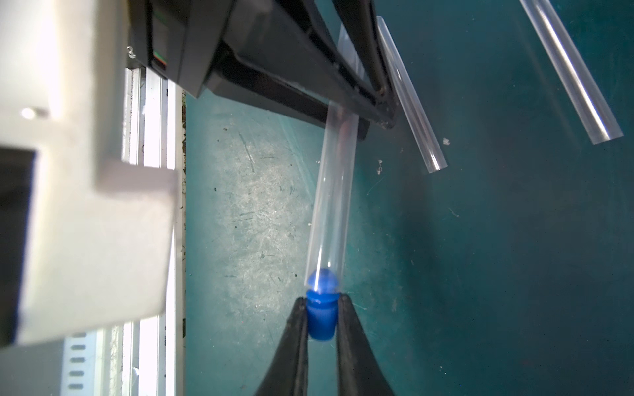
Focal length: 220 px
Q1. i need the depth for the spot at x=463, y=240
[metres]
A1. 0.185

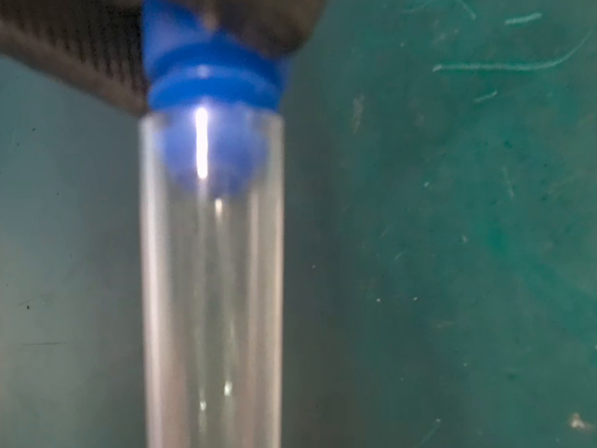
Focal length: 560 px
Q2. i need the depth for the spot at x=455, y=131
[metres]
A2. 0.164

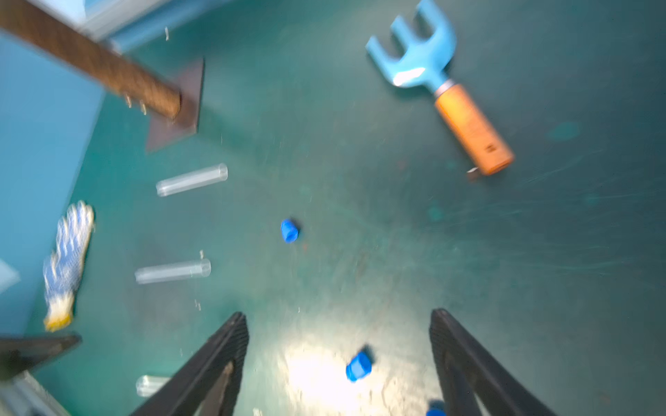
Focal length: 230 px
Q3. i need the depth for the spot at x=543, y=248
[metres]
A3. 0.181

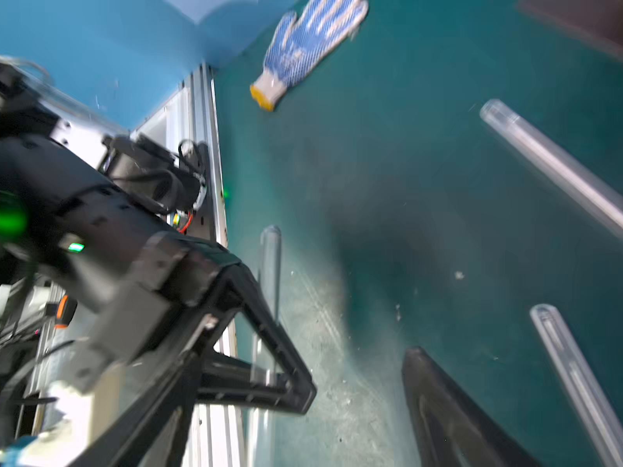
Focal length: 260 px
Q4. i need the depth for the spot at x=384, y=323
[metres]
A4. 0.254

